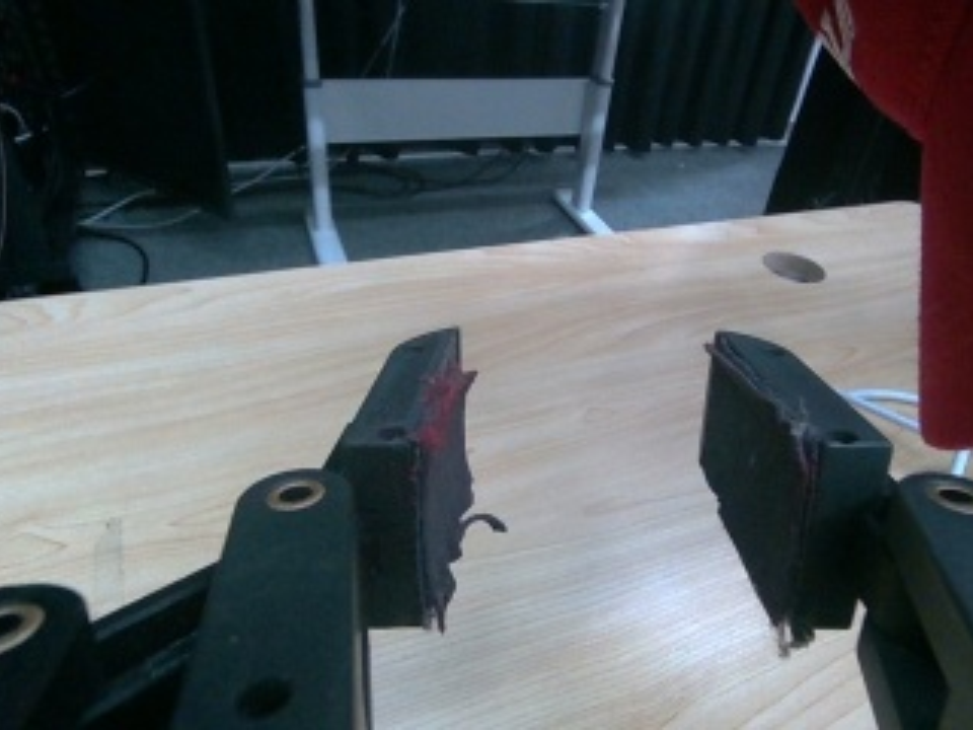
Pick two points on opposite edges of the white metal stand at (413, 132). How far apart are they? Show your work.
Actual size ≈ 74.7 cm
Endpoints: (308, 132), (603, 132)
Size in the image = 603 - 308 = 295 px
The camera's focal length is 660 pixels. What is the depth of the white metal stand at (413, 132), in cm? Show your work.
Distance from the camera = focal length * actual size / size in the image = 660 * 74.7 / 295 = 167.1 cm
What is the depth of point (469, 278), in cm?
45.1
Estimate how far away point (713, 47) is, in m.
2.286
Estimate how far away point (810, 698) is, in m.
0.235
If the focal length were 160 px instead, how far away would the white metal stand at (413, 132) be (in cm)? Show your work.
Distance from the camera = focal length * actual size / size in the image = 160 * 74.7 / 295 = 40.5 cm
